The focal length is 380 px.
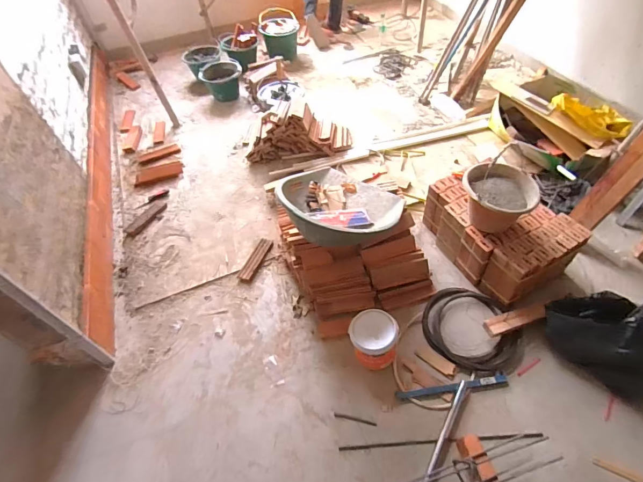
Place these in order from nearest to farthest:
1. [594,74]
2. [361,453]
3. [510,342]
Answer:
[361,453] < [510,342] < [594,74]

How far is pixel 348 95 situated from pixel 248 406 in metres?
1.836

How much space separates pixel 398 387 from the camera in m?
1.245

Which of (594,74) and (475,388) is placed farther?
(594,74)

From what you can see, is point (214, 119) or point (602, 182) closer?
point (602, 182)

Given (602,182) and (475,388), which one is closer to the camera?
(475,388)

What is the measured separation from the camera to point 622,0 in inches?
65.83

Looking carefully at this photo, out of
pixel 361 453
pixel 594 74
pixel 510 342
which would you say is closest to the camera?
pixel 361 453

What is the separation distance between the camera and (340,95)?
7.584 ft

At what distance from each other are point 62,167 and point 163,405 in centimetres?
102.3

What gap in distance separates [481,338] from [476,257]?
29.3cm

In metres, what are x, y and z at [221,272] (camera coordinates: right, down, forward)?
(-0.418, 0.132, 1.611)

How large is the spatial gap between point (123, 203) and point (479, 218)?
1659 mm

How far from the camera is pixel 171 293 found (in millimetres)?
1570

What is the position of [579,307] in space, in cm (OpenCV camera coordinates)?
(81.5, 21.0, 114.8)

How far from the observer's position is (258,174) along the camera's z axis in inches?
77.76

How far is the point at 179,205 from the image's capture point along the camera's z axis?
1865 millimetres

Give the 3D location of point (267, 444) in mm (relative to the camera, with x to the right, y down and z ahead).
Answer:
(-166, 629, 1176)

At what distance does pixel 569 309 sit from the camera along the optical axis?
118.3 centimetres

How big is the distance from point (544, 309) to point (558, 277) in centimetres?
21.9

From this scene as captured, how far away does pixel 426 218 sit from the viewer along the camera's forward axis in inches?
63.56

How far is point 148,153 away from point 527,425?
7.085 feet

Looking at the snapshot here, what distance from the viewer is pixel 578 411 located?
1.169 m
